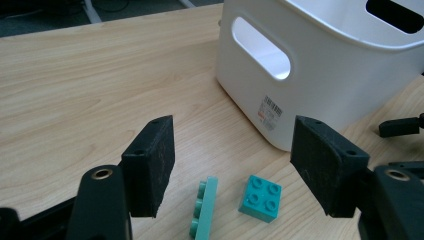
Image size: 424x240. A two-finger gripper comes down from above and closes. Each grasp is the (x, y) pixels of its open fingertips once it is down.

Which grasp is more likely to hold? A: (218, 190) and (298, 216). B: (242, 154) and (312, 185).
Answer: A

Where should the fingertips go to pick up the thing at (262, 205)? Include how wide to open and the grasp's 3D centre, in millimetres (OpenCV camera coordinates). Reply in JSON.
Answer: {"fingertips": [[232, 189], [285, 210]], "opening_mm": 54, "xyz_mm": [45, 77, 210]}

